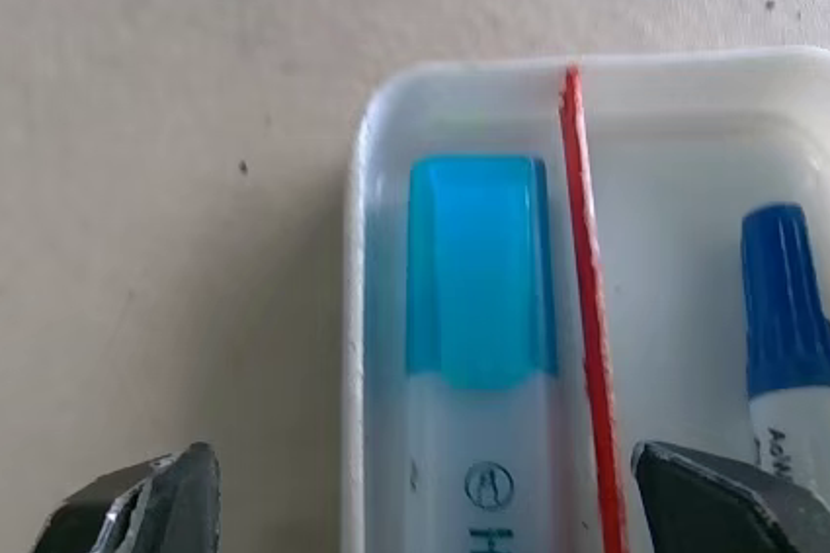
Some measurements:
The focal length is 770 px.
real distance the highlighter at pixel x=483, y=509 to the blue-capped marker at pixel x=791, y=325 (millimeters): 54
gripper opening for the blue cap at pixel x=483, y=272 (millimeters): 22
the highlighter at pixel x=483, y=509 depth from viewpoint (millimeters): 112
